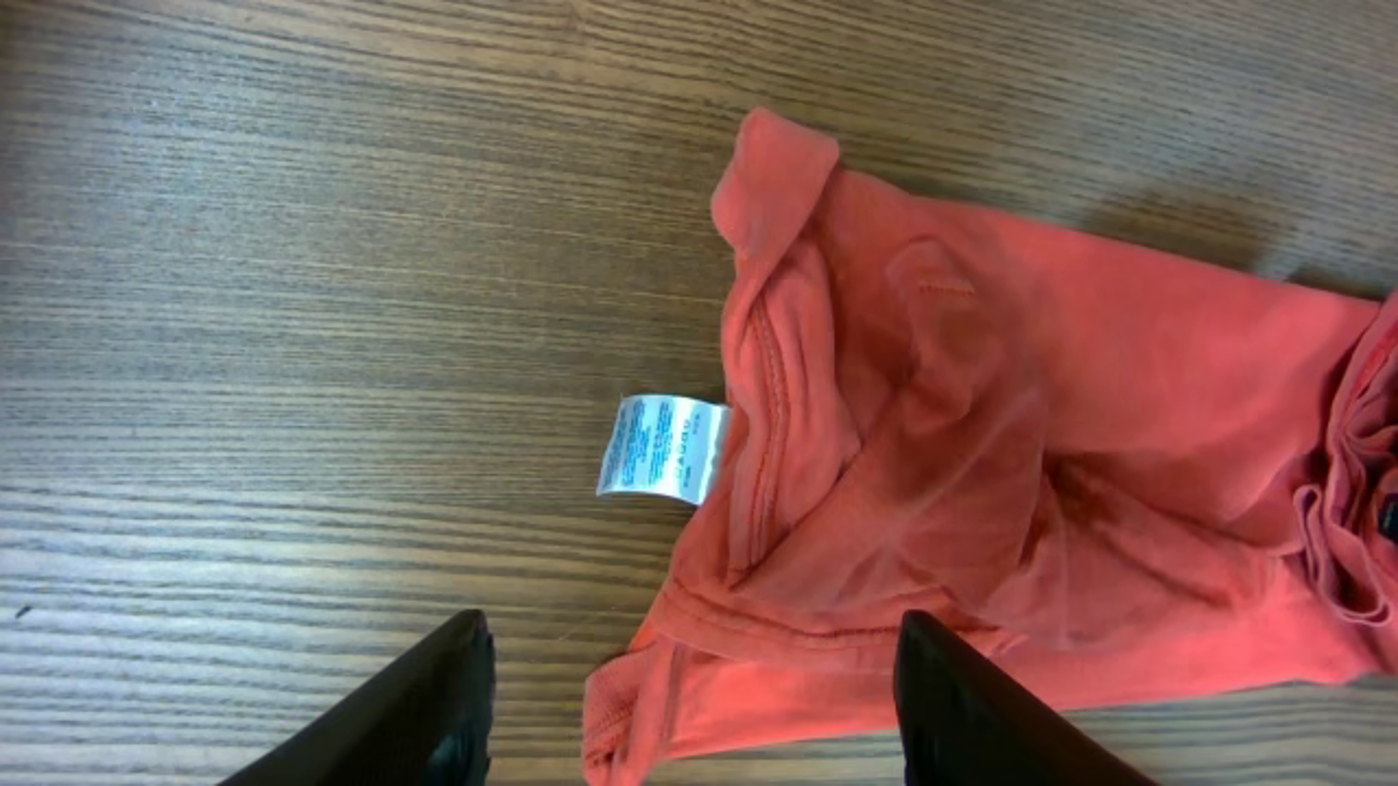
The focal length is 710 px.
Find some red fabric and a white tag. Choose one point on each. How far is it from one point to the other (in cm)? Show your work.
Red fabric: at (1036, 459), depth ≈ 22.3 cm
White tag: at (671, 426), depth ≈ 22.2 cm
Gap across the image ≈ 11.5 cm
Depth gap = 22.3 - 22.2 = 0.1 cm
Distance = sqrt(gap across the image^2 + depth gap^2) = sqrt(11.5^2 + 0.1^2) = 11.5 cm
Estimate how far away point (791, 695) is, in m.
0.238
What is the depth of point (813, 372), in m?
0.203
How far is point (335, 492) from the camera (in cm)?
20.8
